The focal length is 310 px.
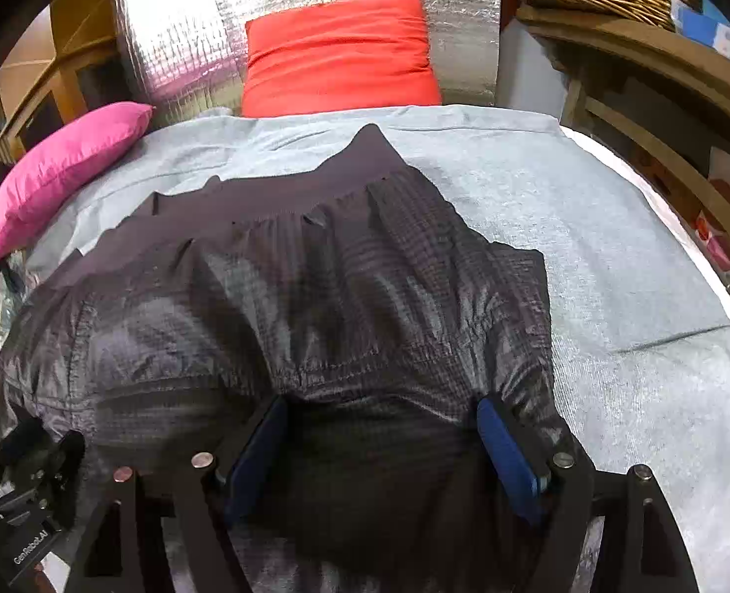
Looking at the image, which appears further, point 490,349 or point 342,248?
point 342,248

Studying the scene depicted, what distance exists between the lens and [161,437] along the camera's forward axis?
9.4 cm

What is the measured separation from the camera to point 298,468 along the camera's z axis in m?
0.10

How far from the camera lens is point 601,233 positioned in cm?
19.5

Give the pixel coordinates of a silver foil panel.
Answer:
[187,42]

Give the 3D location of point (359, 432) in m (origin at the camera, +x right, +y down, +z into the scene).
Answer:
(-0.002, 0.050, 0.105)

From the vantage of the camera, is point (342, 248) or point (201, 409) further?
point (342, 248)

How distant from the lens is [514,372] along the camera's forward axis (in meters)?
0.11

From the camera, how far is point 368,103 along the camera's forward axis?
17.42 inches

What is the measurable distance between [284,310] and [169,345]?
0.05 m

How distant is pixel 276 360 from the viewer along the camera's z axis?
0.382 feet

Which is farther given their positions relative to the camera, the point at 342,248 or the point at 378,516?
the point at 342,248

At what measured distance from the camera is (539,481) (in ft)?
0.18

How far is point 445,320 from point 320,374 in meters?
0.05

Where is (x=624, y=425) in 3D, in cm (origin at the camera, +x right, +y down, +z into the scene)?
(13.6, 6.5, 10.7)

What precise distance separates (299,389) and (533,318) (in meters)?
0.10

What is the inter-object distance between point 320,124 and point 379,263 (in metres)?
0.33

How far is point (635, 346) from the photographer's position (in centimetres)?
13.2
